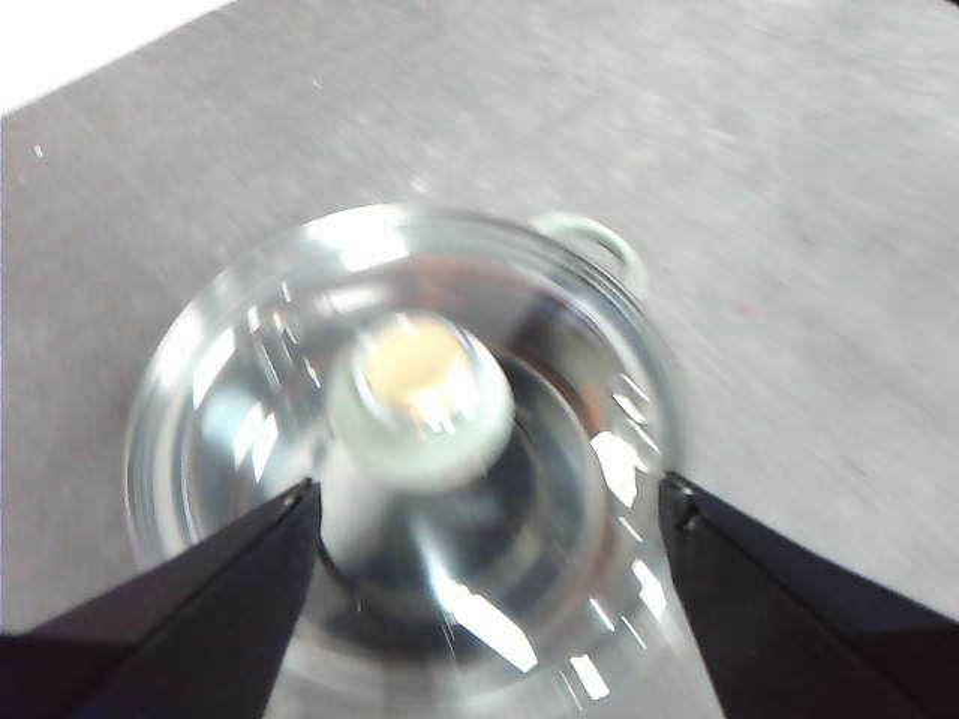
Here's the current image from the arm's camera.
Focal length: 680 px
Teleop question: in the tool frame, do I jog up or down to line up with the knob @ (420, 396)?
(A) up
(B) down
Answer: B
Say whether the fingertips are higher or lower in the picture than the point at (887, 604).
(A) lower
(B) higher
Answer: B
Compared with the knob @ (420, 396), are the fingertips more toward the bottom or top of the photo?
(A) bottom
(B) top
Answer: A
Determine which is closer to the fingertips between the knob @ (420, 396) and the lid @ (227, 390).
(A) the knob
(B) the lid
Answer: A
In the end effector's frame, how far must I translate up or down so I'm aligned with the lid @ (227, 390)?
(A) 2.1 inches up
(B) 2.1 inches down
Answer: B
